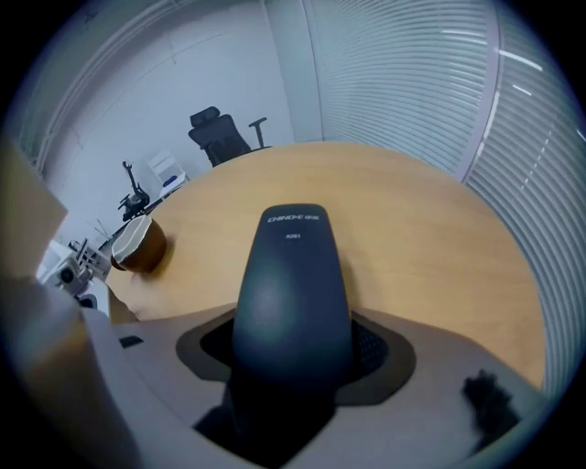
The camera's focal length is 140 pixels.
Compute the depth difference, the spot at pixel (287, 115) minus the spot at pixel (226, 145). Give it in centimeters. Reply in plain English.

Relative to the spot at pixel (226, 145), the spot at pixel (287, 115) is further back by 41.1 centimeters.

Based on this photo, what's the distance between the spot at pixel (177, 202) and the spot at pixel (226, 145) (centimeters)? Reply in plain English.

distance from the spot at pixel (177, 202) to the spot at pixel (226, 145) is roughly 135.7 centimeters

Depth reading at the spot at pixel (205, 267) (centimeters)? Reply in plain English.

The spot at pixel (205, 267) appears at a camera distance of 17.5 centimeters.

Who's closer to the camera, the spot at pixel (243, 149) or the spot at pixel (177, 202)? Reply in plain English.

In the depth comparison of the spot at pixel (243, 149) and the spot at pixel (177, 202), the closer one is the spot at pixel (177, 202).

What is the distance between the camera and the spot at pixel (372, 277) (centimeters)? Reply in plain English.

Relative to the camera, the spot at pixel (372, 277) sits at a depth of 13.9 centimeters.

